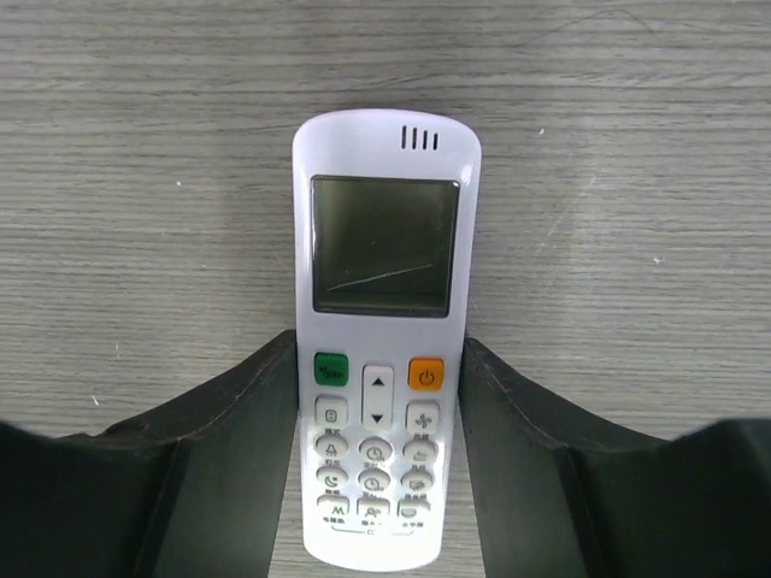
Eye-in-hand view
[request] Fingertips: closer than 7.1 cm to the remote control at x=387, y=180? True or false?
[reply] True
